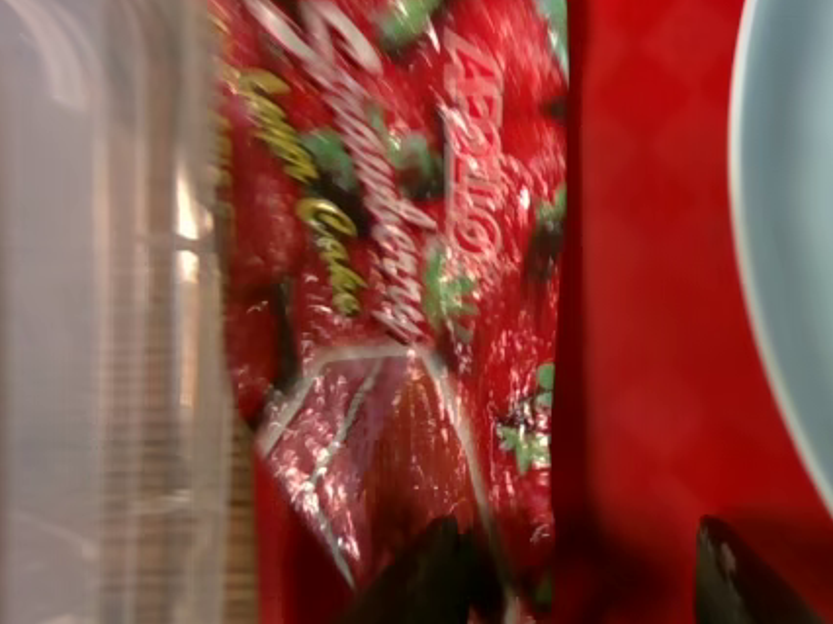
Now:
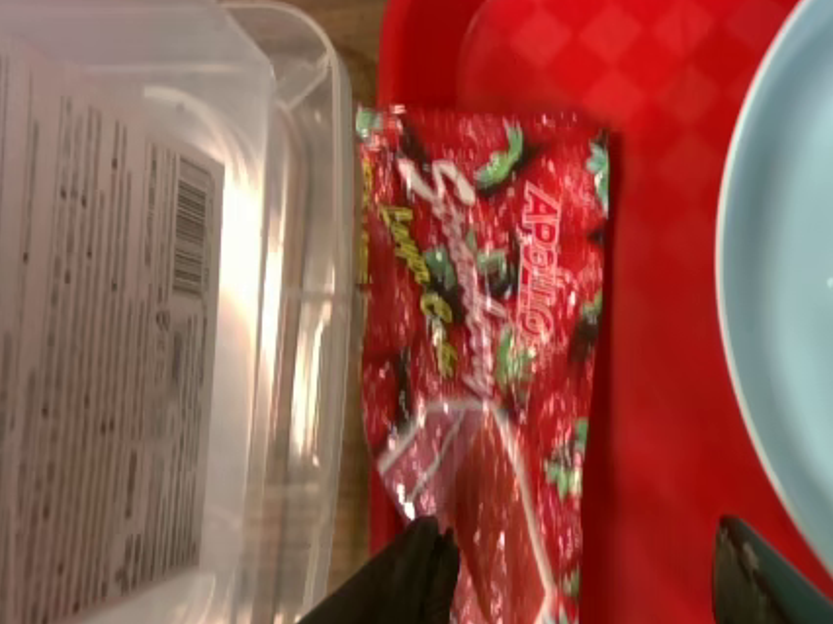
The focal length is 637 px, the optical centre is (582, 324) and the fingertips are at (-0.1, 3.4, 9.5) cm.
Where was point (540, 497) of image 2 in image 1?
[494, 473]
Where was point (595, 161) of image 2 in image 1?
out of view
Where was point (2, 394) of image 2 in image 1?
out of view
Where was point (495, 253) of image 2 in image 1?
[413, 139]
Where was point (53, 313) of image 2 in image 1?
out of view
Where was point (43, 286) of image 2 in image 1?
out of view
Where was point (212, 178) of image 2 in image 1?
out of view
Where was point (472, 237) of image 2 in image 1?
[377, 116]
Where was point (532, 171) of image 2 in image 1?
[457, 16]
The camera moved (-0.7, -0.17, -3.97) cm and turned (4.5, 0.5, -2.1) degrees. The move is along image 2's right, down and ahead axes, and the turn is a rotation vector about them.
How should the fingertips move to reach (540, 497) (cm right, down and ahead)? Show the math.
In image 1: (494, 473)
Lens distortion: small
With the camera's turn undone = (494, 473) rotated by (-4.5, -0.5, 2.1) degrees = (480, 524)
Parallax in x = 480 - 540 = -60 px
Pixels from centre = 480 - 582 = -102 px
Depth = (focal length * move right - pixels from centre * move ahead) / parallax = (637 * (-0.7) - (-102) * (-3.97)) / (-60) = (-445.9 - 404.94) / (-60) = -850.84 / (-60) = 14.2 cm
Right of the camera = (x - centre x) * depth / focal length = (540 - 582) * 14.2 / 637 = -0.9 cm
Down from the camera = (y - centre y) * depth / focal length = (497 - 324) * 14.2 / 637 = 3.9 cm
From the fingertips = (right, down, depth) - fingertips = (-0.9, 3.9, 14.2) - (-0.1, 3.4, 9.5) = (-0.8, 0.5, 4.7) cm
Between the fingers? no
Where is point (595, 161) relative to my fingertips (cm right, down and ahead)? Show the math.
In image 1: out of view, so can't triangulate
Depth by eye ~ 14.5 cm
Right of the camera = (x - centre x) * depth / focal length = (595 - 582) * 14.5 / 637 = 0.3 cm
Down from the camera = (y - centre y) * depth / focal length = (161 - 324) * 14.5 / 637 = -3.7 cm
From the fingertips = (right, down, depth) - fingertips = (0.3, -3.7, 14.5) - (-0.1, 3.4, 9.5) = (0.4, -7.1, 5.0) cm
Between the fingers? no
